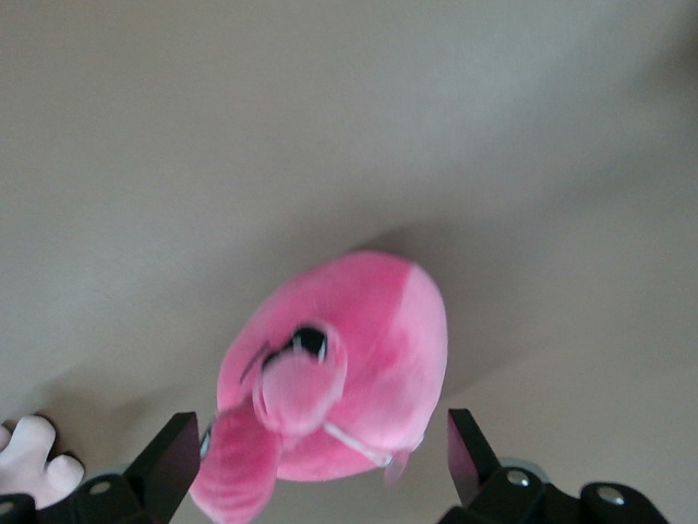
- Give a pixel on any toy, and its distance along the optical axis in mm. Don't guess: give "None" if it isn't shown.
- (366, 340), 237 millimetres
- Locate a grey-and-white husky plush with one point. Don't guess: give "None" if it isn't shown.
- None
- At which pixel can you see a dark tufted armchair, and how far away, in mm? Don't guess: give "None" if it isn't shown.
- None
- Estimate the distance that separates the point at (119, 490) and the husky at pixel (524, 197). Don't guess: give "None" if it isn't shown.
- None
